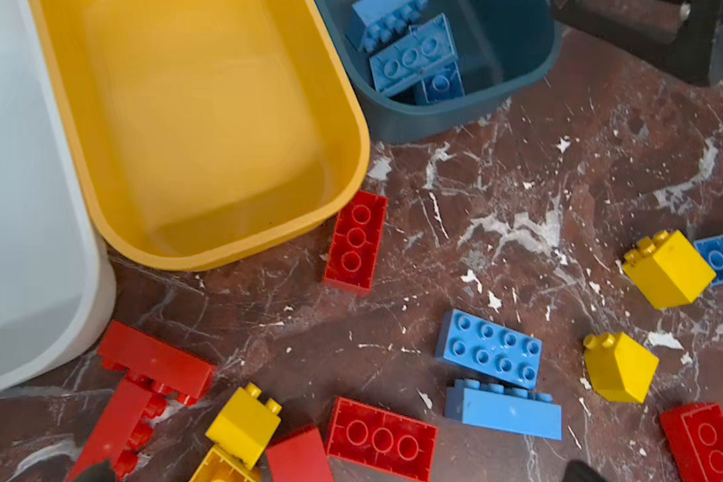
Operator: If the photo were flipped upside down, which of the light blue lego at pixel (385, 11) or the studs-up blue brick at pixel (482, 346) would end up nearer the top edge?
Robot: the studs-up blue brick
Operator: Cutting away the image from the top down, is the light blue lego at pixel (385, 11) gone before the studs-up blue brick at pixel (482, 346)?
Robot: yes
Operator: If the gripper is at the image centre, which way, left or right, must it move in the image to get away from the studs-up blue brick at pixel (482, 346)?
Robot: left
